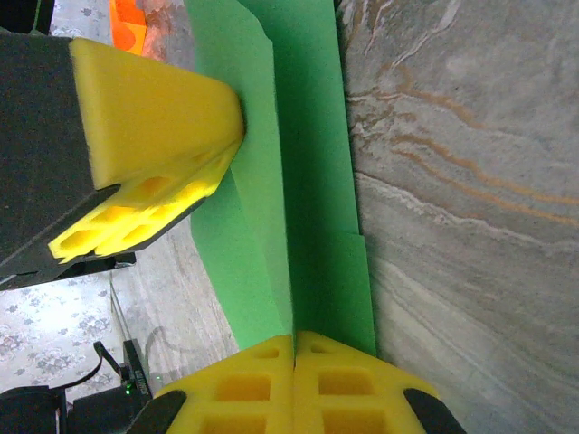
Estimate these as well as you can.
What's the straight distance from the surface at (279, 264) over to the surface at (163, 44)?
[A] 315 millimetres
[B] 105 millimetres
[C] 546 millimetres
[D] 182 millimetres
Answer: D
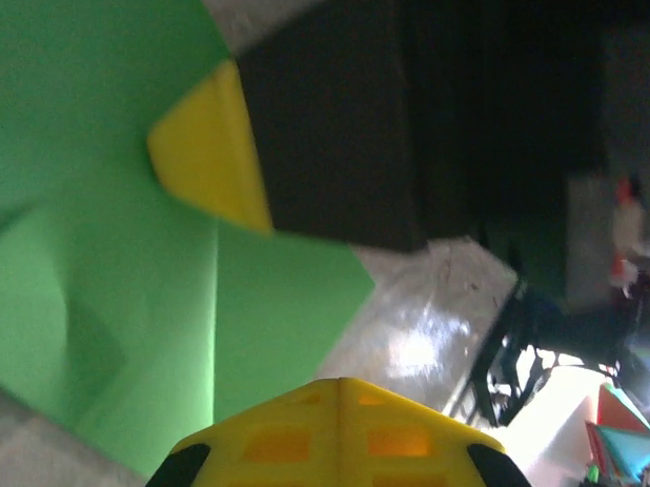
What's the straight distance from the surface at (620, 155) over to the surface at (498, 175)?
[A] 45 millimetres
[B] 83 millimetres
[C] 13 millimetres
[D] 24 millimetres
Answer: D
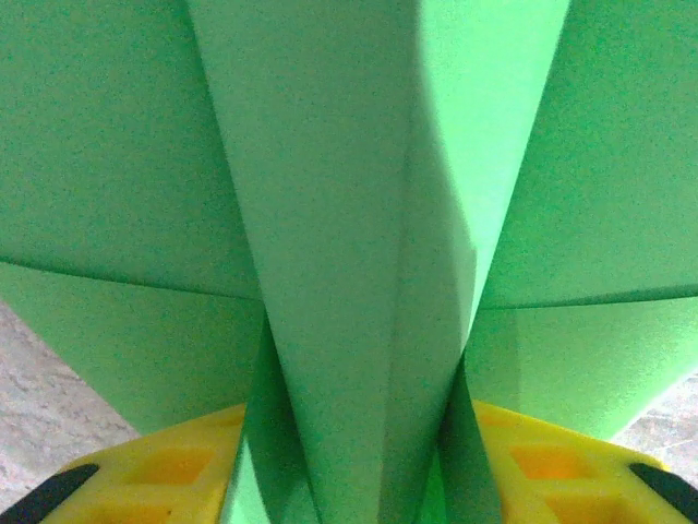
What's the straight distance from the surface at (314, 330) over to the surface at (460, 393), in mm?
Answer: 33 millimetres
